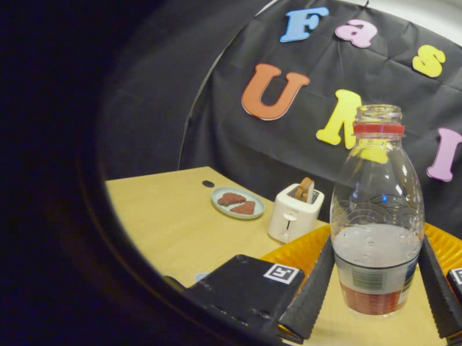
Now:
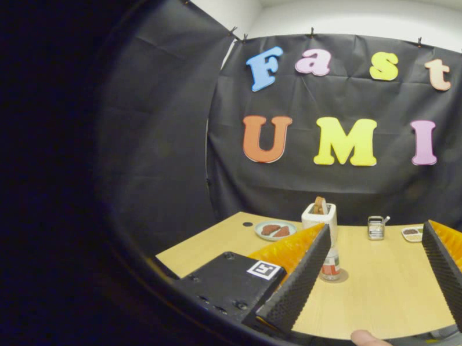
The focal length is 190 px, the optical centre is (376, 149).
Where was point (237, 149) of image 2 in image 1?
[235, 94]
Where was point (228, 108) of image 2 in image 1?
[247, 51]
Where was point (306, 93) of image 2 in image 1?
[337, 59]
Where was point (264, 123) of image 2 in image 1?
[277, 75]
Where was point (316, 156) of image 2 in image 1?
[320, 130]
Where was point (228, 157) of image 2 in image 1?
[222, 101]
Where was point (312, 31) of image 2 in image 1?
[367, 4]
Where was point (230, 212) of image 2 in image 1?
[196, 164]
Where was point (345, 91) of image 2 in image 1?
[379, 72]
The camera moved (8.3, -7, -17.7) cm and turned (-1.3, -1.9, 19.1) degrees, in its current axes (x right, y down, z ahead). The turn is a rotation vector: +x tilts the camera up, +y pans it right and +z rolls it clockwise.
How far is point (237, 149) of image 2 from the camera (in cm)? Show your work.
Same point in image 1: (235, 94)
Lens distortion: too large to triangulate
Depth by eye ≈ 91.1 cm
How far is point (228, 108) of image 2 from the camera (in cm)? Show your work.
Same point in image 1: (247, 51)
Lens distortion: too large to triangulate
Depth by eye ≈ 91.5 cm
